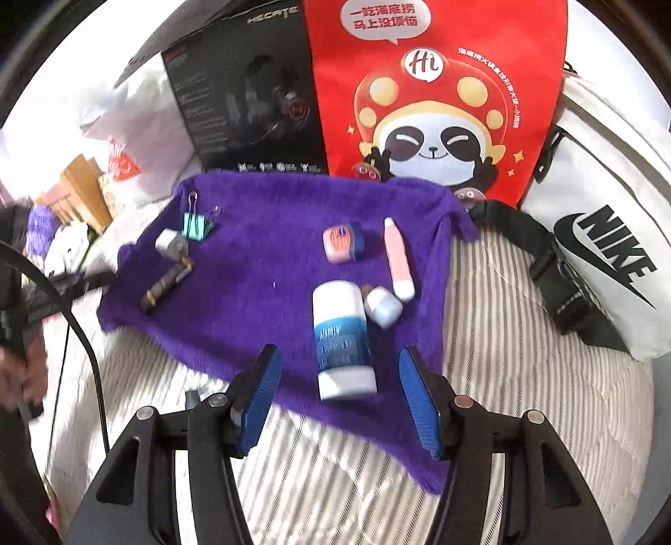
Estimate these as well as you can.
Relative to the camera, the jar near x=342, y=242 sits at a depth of 21.8 cm.
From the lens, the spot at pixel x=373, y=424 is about 12.9 cm away.
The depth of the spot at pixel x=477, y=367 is 17.2 cm.
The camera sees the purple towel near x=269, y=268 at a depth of 23.4 cm.
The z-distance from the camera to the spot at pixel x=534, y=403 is 14.6 cm.
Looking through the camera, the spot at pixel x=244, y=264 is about 24.0 cm away.
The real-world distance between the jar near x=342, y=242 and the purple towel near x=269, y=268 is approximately 7.4 cm.
